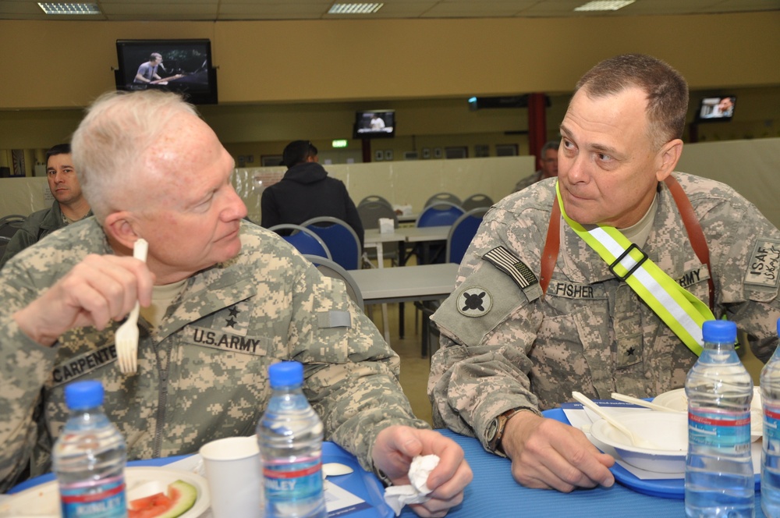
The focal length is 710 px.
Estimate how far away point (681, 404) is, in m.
1.299
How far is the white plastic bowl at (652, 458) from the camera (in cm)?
112.3
